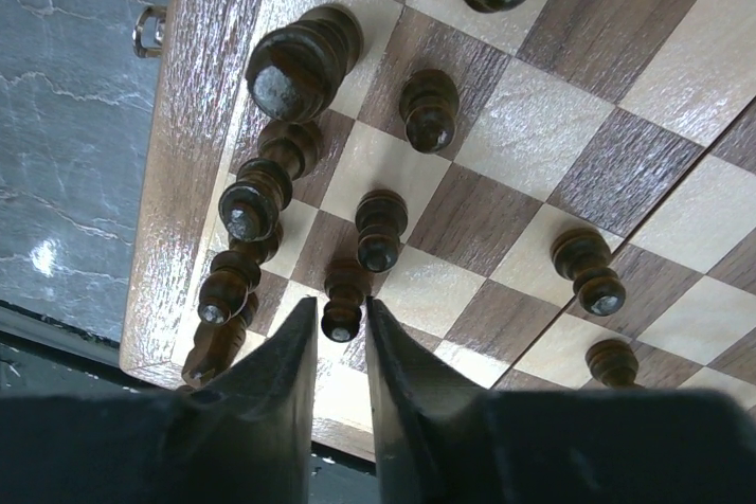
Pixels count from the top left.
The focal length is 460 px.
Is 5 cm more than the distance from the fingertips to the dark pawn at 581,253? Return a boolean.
False
